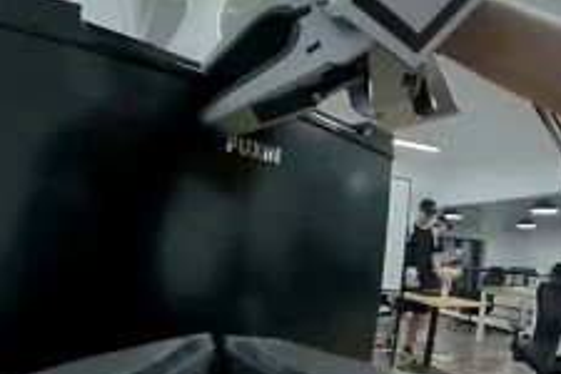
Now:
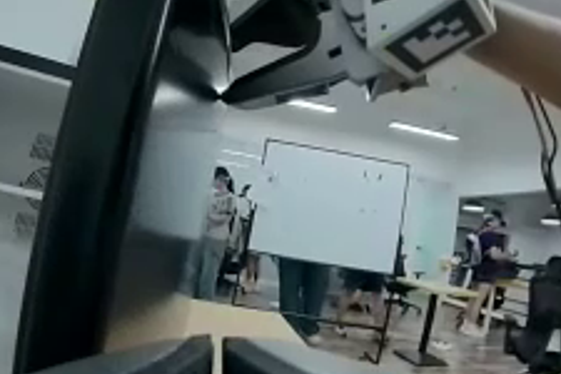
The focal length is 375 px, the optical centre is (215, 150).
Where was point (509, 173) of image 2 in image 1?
[491, 181]
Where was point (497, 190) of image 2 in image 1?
[478, 199]
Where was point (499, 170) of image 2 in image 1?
[481, 179]
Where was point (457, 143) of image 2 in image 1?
[438, 154]
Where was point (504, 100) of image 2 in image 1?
[487, 111]
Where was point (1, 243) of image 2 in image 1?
hidden
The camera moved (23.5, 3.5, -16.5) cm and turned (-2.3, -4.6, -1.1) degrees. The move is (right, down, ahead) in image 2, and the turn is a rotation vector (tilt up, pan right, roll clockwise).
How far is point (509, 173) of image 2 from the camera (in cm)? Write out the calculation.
Match in image 1: (491, 181)
Lens distortion: too large to triangulate
Depth by eye ~ 494.4 cm
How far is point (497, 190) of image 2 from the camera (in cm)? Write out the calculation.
Match in image 1: (478, 199)
Lens distortion: too large to triangulate
Depth by eye ~ 495.9 cm
